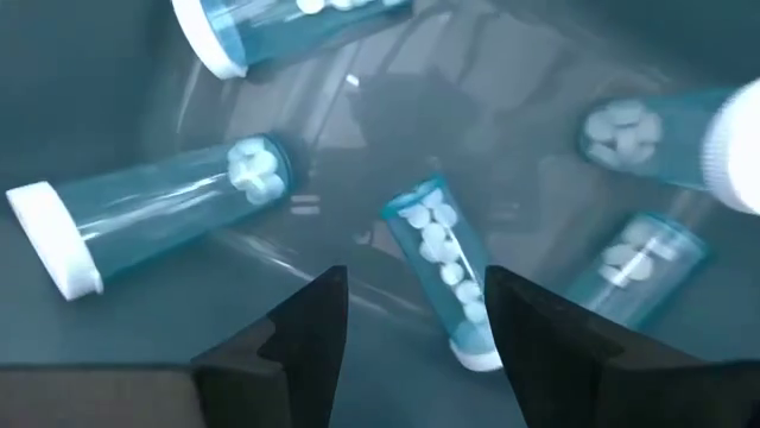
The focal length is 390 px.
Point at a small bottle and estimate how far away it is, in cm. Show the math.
Position in the image: (436, 238)
Edge pixels: (412, 191), (501, 363)
Apparent size = sqrt((501 - 412)^2 + (363 - 191)^2) = 194 px
Actual size ≈ 6.3 cm
Distance from the camera = focal length * actual size / apparent size = 390 * 6.3 / 194 = 12.7 cm
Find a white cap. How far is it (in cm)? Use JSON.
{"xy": [204, 30], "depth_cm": 9.7}
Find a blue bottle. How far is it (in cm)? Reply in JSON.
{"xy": [241, 31], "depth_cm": 10.2}
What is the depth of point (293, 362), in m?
0.062
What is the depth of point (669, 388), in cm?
4.6
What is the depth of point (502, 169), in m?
0.130
